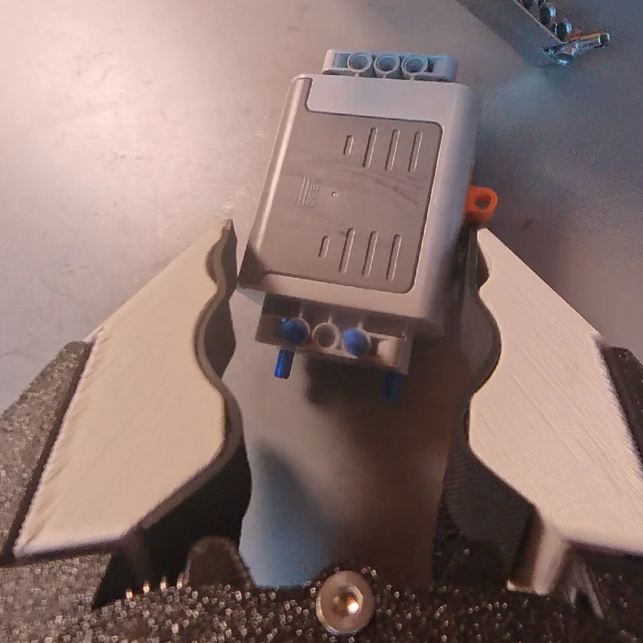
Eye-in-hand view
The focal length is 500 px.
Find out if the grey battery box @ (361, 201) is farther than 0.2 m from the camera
no
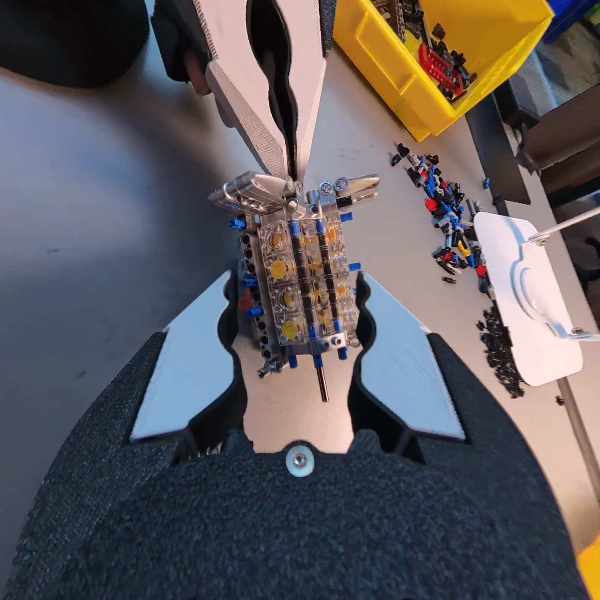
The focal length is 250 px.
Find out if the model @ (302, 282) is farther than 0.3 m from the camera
no
